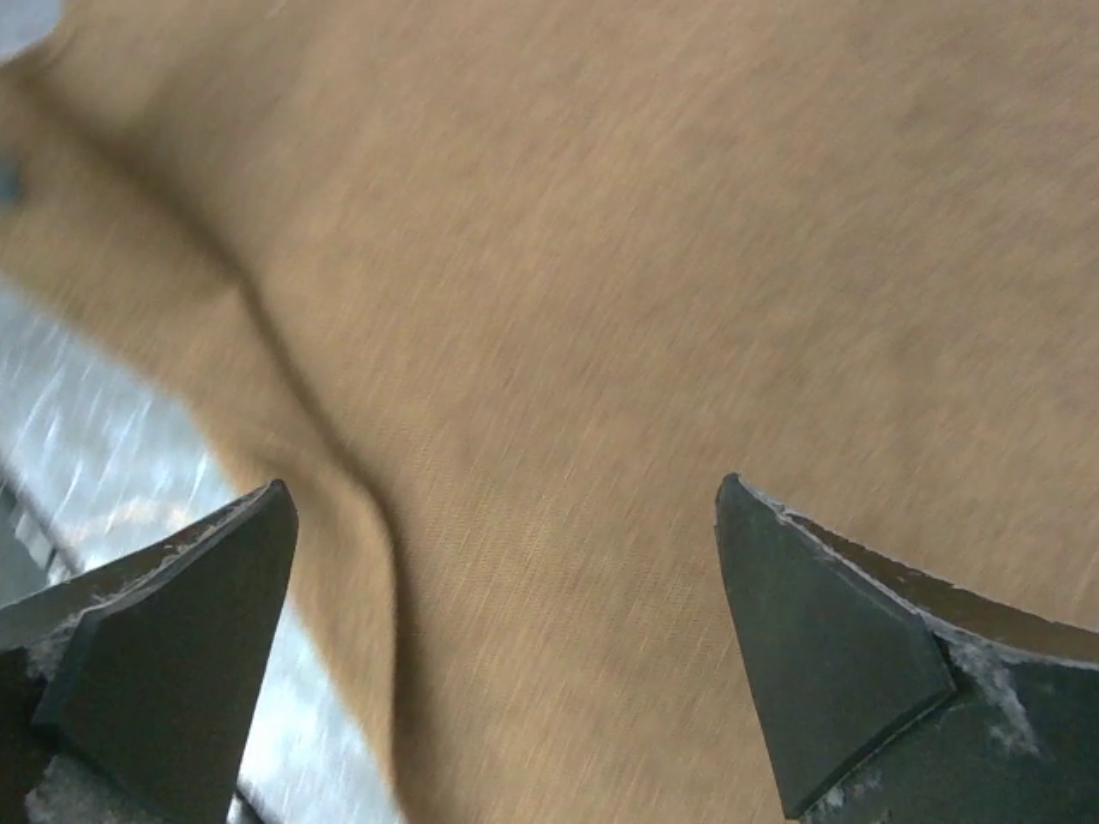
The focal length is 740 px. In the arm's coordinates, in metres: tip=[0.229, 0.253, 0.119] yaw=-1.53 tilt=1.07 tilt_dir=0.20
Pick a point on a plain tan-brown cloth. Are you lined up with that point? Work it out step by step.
Plain tan-brown cloth: at (538, 258)
Going straight down, the gripper lands at: (596, 512)
Error right in the picture ~ -0.019 m
Error up in the picture ~ 0.092 m
Picture right, in the arm's axes = (cos(yaw), sin(yaw)) = (cos(-1.53), sin(-1.53)) = (0.041, -0.999)
Picture up, in the arm's axes = (-sin(yaw), cos(yaw)) = (0.999, 0.041)
Move = error right * picture right + error up * picture up = -0.019 * (0.041, -0.999) + 0.092 * (0.999, 0.041) = (0.091, 0.023) m
New position = tip + move = (0.229, 0.253) + (0.091, 0.023) = (0.320, 0.276) m
Length of the move = sqrt(0.091**2 + 0.023**2) = 0.094 m
Lined up (within 0.02 m)? 0.094 >= 0.02, so no
